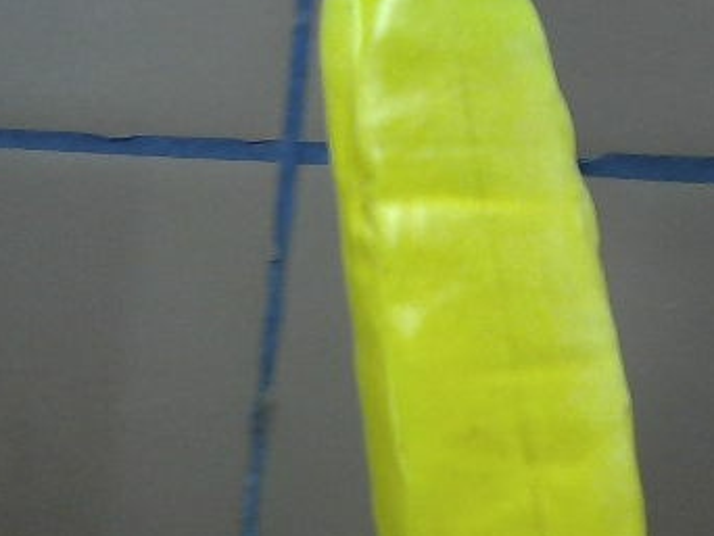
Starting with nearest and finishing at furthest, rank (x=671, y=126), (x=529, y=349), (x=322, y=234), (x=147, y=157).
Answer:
(x=529, y=349), (x=671, y=126), (x=322, y=234), (x=147, y=157)

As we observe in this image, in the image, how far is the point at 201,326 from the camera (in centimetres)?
44.0

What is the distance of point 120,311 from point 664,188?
254mm

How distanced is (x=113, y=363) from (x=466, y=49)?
35.9 cm

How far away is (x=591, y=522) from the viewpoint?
0.123 meters

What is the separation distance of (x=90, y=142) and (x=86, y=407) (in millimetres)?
126

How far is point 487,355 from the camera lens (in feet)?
0.412

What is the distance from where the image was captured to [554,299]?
128 mm

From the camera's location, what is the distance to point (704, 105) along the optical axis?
13.74 inches

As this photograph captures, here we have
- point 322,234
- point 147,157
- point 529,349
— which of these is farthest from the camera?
point 147,157

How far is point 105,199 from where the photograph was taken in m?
0.469

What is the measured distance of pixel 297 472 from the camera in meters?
0.413

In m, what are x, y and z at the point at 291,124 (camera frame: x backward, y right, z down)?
(-0.427, -0.029, -0.064)

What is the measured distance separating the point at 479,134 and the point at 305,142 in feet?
0.978

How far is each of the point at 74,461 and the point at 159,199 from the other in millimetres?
128

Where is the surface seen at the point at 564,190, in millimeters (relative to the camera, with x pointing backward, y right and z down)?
(-132, 29, -11)

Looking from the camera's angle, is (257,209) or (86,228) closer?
(257,209)

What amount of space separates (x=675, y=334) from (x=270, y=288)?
173 mm

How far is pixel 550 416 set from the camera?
0.409 ft

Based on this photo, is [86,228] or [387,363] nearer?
[387,363]

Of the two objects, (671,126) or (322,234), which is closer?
(671,126)

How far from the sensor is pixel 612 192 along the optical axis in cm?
36.2

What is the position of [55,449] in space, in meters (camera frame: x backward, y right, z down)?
(-0.471, -0.141, 0.085)
